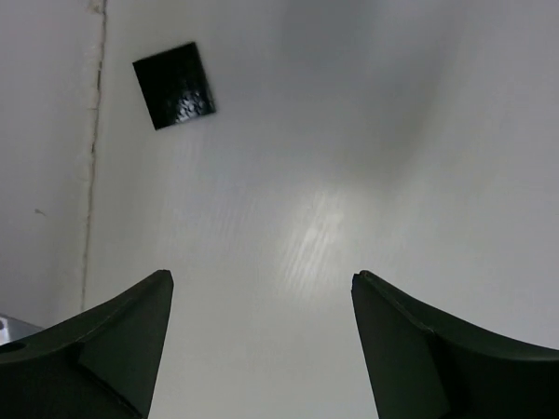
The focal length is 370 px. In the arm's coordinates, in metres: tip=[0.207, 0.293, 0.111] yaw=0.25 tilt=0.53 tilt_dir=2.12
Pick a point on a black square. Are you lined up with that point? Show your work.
Black square: at (172, 79)
Where the gripper would land: (292, 196)
Gap right in the image ≈ -0.085 m
Gap up in the image ≈ 0.080 m
Image right, in the arm's axes = (cos(yaw), sin(yaw)) = (cos(0.25), sin(0.25)) = (0.969, 0.247)
Image up, in the arm's axes = (-sin(yaw), cos(yaw)) = (-0.247, 0.969)
Move = gap right · image right + gap up · image up = -0.085 · (0.969, 0.247) + 0.080 · (-0.247, 0.969) = (-0.102, 0.057) m
Goal = tip + move = (0.207, 0.293) + (-0.102, 0.057) = (0.105, 0.350) m
Length of the move = √((-0.102)² + 0.057²) = 0.117 m
Lined up (within 0.02 m)? 0.117 ≥ 0.02, so no
